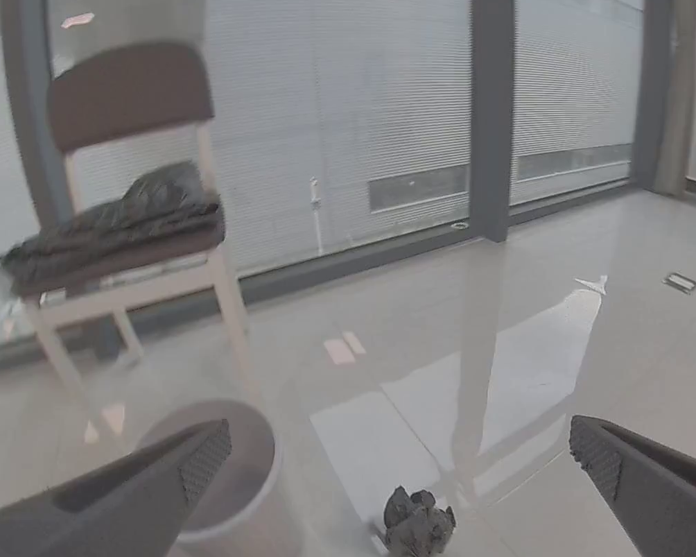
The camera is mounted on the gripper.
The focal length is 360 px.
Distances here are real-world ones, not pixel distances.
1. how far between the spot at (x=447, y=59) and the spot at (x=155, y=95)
101.6 cm.
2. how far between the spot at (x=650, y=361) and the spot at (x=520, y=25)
141.5 cm.
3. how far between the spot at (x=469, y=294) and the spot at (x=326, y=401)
56.8 cm.
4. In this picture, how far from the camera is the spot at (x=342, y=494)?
61.2 cm.
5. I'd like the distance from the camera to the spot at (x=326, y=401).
81.2 cm.
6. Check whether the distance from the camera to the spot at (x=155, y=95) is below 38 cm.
Nope.
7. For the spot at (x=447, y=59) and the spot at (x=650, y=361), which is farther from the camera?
The spot at (x=447, y=59).
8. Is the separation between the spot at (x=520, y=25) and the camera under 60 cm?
Nope.
